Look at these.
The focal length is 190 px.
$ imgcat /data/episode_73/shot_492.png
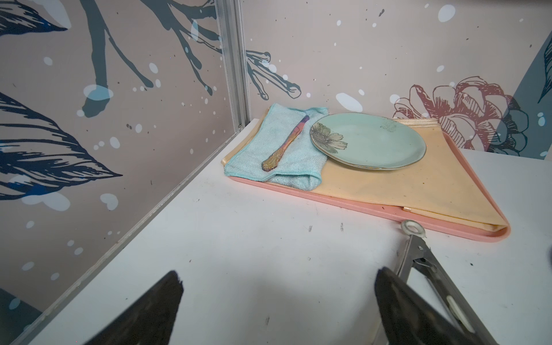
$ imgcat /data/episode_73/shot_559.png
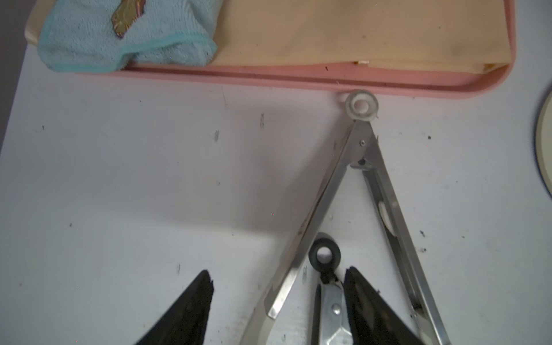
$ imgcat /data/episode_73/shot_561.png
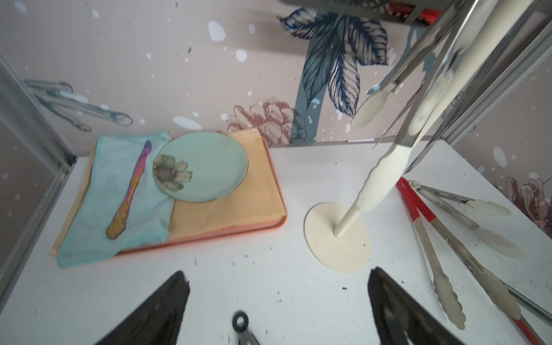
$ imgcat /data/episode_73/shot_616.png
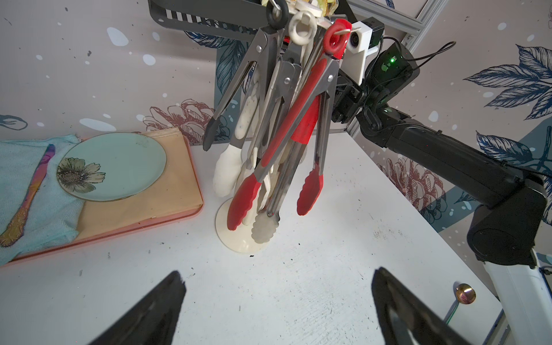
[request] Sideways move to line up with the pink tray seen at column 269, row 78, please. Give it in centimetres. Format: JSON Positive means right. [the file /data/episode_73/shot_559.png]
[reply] {"right_cm": -0.5}
